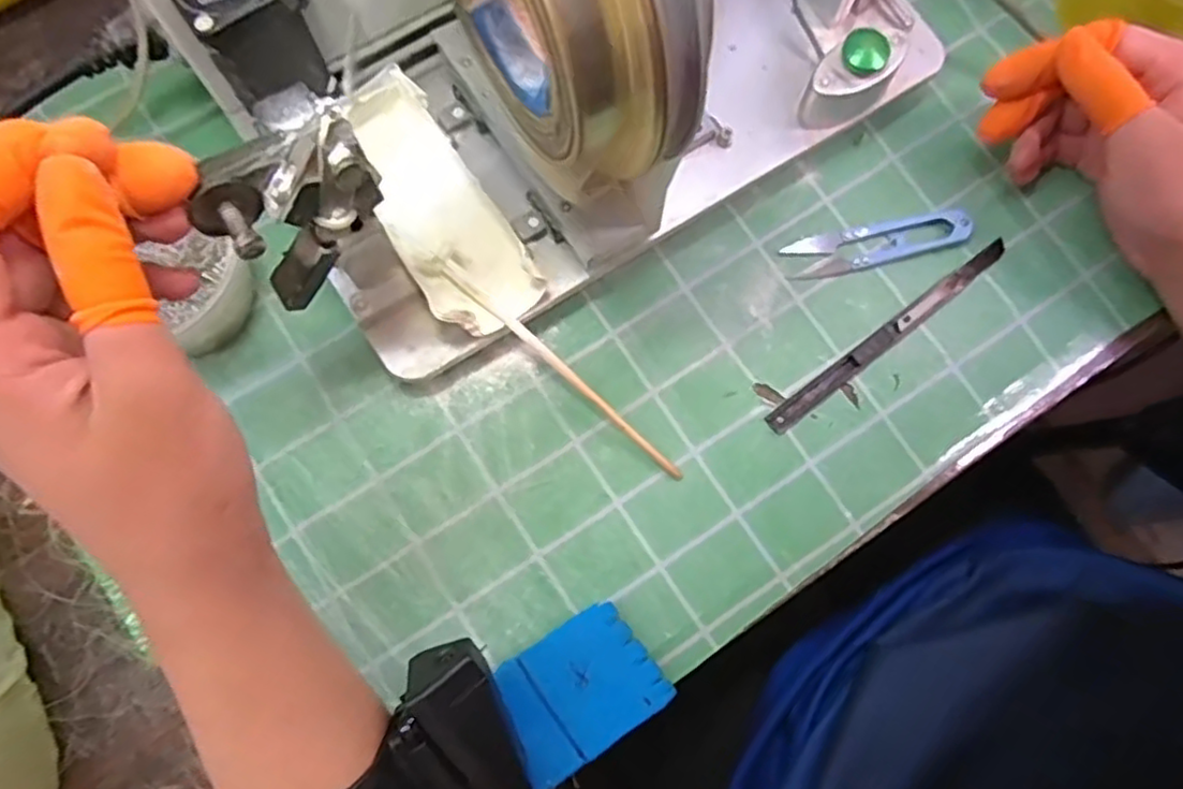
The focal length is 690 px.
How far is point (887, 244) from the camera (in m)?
0.370
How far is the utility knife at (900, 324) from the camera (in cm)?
36.6
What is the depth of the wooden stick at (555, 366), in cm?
34.3
